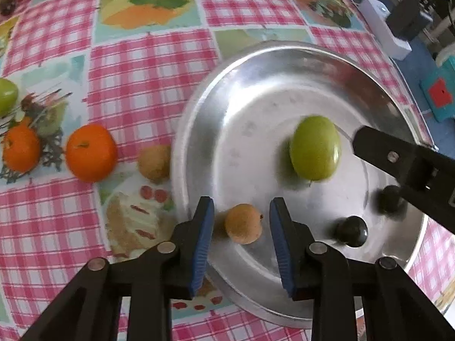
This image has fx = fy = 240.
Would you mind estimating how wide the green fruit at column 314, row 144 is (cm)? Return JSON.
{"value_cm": 3.9}
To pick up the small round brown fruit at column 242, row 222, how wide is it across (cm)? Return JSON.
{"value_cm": 2.3}
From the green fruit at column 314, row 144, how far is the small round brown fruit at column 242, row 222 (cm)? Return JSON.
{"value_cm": 7.5}
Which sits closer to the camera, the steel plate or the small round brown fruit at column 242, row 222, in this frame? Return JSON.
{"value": "small round brown fruit"}
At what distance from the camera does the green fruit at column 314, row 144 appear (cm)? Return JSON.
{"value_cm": 16.3}
